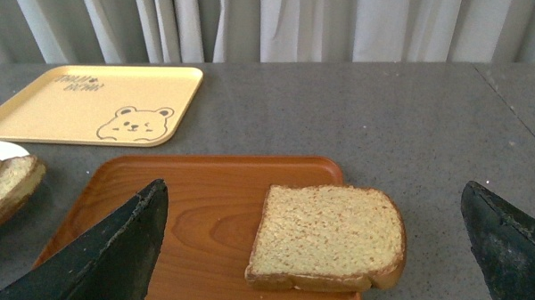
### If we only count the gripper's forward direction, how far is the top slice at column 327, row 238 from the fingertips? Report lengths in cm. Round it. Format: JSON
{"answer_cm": 16}

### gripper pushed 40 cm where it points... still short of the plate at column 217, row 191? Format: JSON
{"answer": false}

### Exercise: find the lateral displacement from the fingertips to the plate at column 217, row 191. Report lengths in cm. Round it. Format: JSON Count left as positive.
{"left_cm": 9}

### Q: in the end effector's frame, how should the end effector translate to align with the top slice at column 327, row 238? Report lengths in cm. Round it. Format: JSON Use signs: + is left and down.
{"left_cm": -3, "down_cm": 21}

